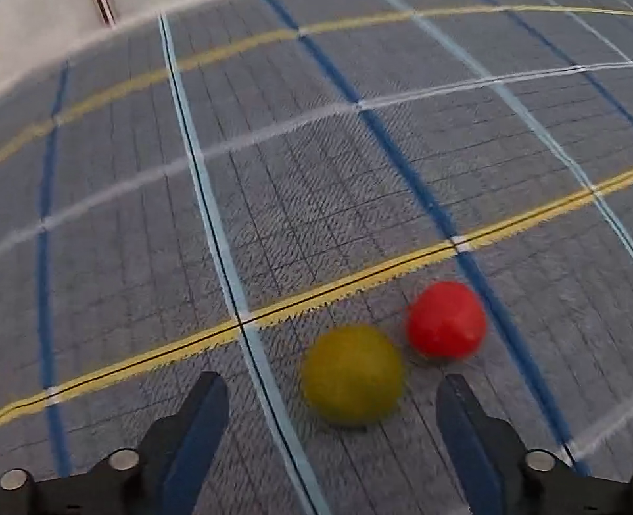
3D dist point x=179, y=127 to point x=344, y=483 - 21.8 cm
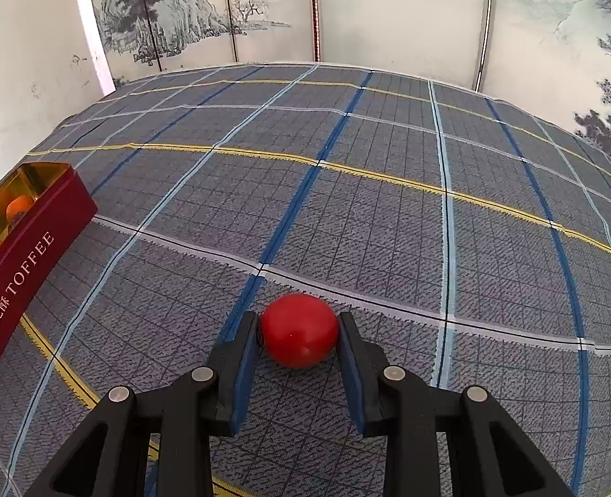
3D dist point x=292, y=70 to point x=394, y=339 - 47.9 cm
